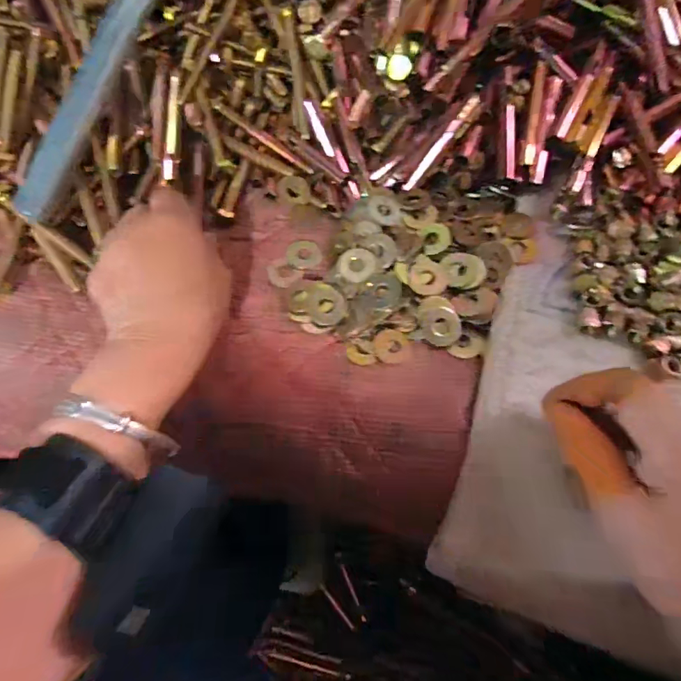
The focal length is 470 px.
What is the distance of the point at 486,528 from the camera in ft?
0.853

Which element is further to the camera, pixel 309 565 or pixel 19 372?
pixel 309 565

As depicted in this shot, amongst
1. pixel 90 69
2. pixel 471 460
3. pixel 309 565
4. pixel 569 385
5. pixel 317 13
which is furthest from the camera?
pixel 309 565

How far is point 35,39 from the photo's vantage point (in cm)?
36.2

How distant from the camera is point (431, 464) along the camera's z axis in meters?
0.282

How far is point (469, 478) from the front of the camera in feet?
0.876

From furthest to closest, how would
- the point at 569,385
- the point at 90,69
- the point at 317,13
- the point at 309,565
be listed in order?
the point at 309,565
the point at 317,13
the point at 90,69
the point at 569,385

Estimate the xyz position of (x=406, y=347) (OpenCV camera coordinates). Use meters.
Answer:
(0.042, 0.003, 0.301)

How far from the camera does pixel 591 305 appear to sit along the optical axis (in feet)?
0.941

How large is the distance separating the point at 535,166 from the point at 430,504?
0.240 m

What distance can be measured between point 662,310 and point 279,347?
0.768 feet

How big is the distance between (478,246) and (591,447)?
0.476 feet

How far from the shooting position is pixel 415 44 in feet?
1.042

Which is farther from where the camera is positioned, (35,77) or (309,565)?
(309,565)

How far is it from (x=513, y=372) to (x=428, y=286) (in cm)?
7.5

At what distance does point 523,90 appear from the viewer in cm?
31.5

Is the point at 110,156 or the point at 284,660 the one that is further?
the point at 284,660

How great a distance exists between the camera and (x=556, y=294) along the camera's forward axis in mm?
300

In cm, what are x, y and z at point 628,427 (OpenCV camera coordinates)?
(13.1, 3.9, 21.6)

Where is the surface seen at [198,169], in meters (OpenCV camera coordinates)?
(-0.110, -0.134, 0.360)

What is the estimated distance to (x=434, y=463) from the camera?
0.281m

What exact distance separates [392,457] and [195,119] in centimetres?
28.3

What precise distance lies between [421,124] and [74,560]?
0.336m
